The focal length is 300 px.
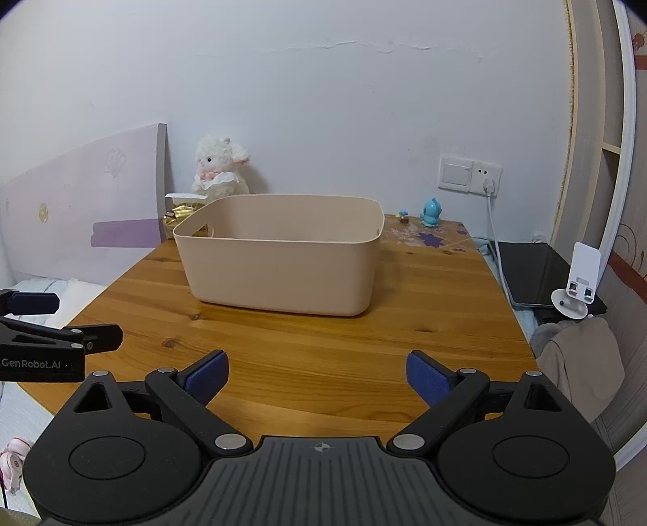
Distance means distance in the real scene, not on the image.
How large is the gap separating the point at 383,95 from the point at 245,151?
14.91 inches

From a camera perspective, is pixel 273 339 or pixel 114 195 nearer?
pixel 273 339

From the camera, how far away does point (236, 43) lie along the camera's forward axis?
1.969 feet

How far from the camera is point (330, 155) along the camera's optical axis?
2.452 feet

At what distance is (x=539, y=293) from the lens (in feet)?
1.778

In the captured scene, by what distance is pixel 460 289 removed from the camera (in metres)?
0.487

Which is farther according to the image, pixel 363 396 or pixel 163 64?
pixel 163 64

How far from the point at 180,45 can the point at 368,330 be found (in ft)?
3.006

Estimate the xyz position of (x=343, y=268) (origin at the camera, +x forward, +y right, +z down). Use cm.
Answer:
(36.6, 2.4, -1.7)

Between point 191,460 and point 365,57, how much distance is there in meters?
0.819

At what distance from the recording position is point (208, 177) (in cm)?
70.3

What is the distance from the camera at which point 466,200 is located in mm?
747

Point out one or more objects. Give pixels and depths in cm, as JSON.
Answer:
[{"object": "dark tablet", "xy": [533, 271], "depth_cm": 61.4}, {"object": "small blue figurine", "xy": [430, 213], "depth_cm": 71.1}]

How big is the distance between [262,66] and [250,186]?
352 mm

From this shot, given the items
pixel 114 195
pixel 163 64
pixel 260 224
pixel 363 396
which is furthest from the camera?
pixel 114 195

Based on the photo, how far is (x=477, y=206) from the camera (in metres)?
0.749

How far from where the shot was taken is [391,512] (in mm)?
38

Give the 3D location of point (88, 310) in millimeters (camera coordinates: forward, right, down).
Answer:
(425, -428, 50)
